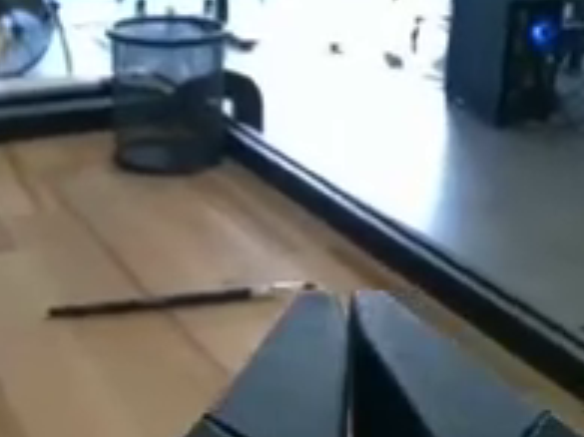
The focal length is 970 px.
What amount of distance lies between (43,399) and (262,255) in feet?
0.594

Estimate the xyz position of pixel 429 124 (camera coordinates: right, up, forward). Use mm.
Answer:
(507, 353, 3617)

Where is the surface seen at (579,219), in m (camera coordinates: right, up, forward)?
(0.819, -0.001, 2.808)

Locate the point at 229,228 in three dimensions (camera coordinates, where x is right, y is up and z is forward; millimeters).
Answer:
(-40, -6, 610)

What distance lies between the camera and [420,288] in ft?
1.757

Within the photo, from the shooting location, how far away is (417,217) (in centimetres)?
280.7

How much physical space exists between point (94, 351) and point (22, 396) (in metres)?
0.047

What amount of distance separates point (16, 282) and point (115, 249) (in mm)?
67

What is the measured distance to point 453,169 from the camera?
125.26 inches

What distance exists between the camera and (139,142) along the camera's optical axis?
697 millimetres

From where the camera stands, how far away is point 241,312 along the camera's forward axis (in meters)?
0.510

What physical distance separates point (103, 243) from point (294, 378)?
510 mm

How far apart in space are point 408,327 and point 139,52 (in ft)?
2.019

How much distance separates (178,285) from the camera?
533 millimetres

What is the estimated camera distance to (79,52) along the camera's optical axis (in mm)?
3883

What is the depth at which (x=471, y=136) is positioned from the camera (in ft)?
11.404

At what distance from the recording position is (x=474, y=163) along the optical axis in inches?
127.79
